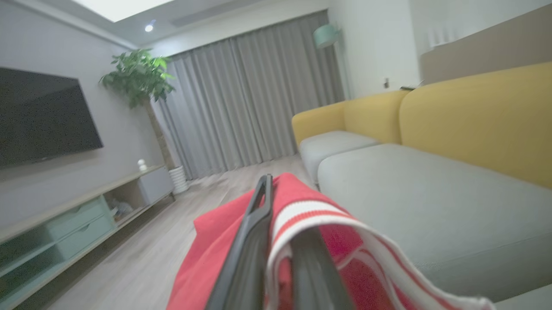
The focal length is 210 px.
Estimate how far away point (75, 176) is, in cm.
184.1
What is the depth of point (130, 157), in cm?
254.3
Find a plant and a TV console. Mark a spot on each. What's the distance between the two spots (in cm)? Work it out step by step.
Plant: at (137, 78), depth ≈ 251.2 cm
TV console: at (65, 220), depth ≈ 137.8 cm
Difference in the image plane ≈ 145.6 cm
Depth difference = 251.2 - 137.8 = 113.4 cm
Straight-line distance = √(difference in the image plane² + depth difference²) = √(145.6² + 113.4²) = 184.6 cm
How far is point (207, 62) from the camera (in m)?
3.309
